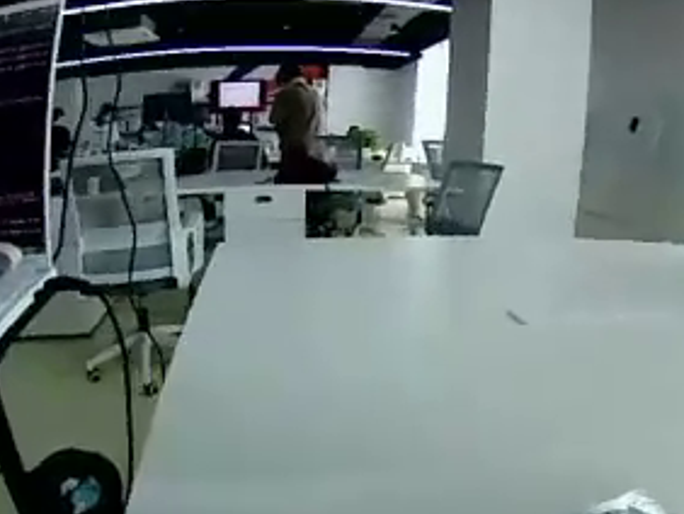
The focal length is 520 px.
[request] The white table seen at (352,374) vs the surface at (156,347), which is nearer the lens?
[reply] the white table seen at (352,374)
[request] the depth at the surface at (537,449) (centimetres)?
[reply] 37.2 centimetres
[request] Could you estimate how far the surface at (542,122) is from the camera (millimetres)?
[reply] 2975 millimetres
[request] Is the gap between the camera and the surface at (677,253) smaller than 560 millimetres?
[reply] no
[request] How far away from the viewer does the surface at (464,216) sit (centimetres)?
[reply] 241.0 centimetres
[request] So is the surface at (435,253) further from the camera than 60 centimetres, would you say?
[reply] yes
